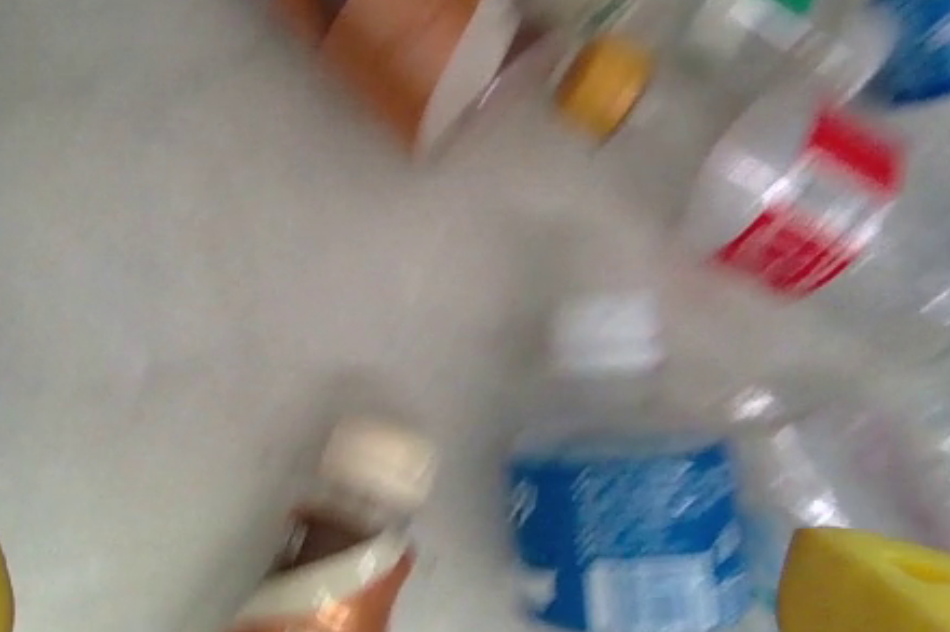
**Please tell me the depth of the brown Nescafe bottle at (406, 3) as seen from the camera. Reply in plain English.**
Depth: 21.9 cm.

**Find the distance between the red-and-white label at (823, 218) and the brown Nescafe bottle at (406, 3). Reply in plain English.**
Roughly 13.2 cm in a straight line.

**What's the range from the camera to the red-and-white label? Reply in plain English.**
23.9 cm, roughly.

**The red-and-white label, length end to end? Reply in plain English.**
Somewhere around 5.4 cm.

